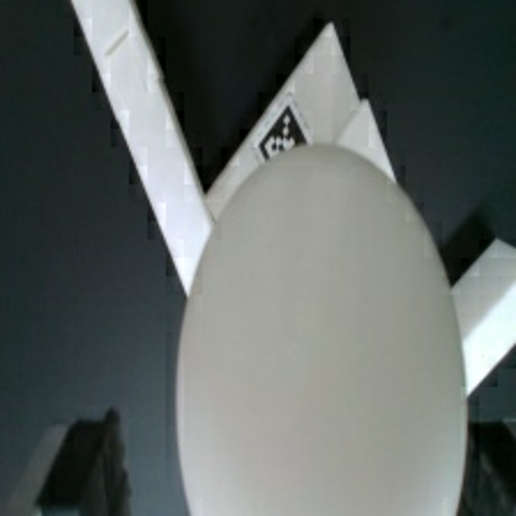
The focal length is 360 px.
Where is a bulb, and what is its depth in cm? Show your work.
Pixel: (300, 346)
Edge pixels: (183, 330), (459, 330)
Size in the image = 459 - 183 = 276 px
Actual size ≈ 5.9 cm
Distance from the camera = focal length * actual size / size in the image = 360 * 5.9 / 276 = 7.7 cm
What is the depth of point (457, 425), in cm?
7.6
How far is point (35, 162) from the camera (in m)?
0.185
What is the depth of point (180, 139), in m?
0.169
